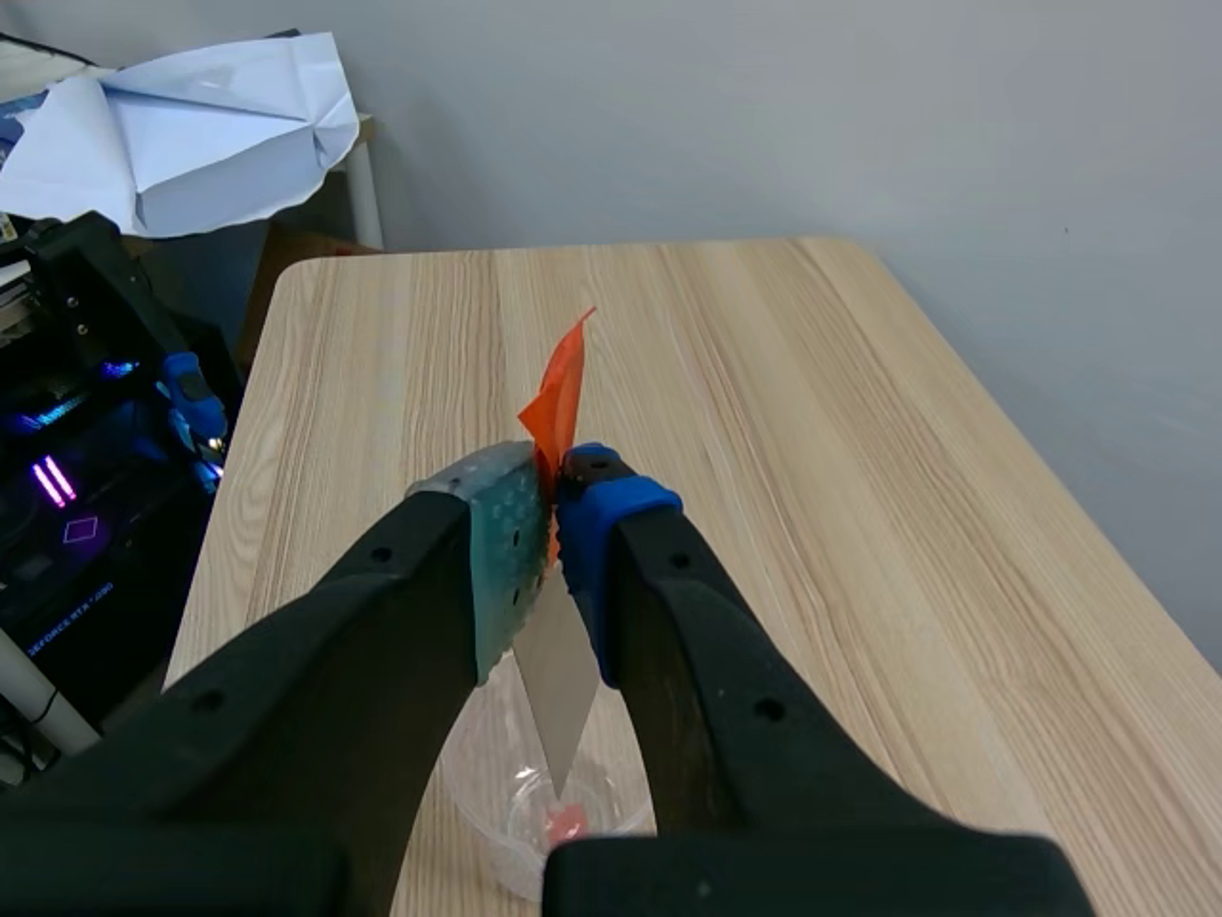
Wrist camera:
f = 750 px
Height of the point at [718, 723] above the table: 12.7 inches
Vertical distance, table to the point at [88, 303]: 8.8 inches
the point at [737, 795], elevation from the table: 12.8 inches
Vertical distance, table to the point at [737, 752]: 12.7 inches
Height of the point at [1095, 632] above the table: 0.0 inches
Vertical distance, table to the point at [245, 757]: 12.8 inches
